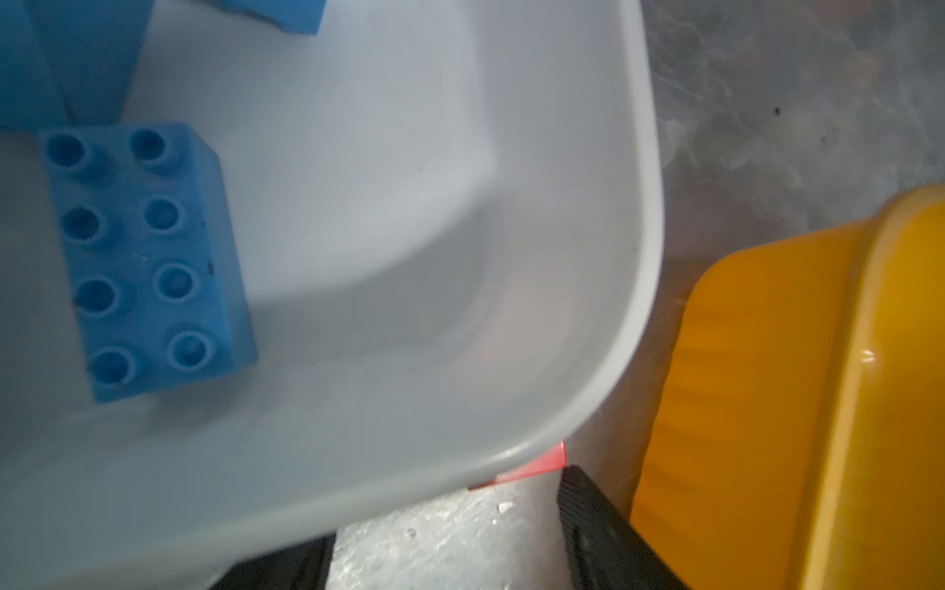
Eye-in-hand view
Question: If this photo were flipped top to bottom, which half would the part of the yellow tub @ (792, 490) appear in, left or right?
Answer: Right

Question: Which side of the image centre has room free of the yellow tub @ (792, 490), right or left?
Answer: Left

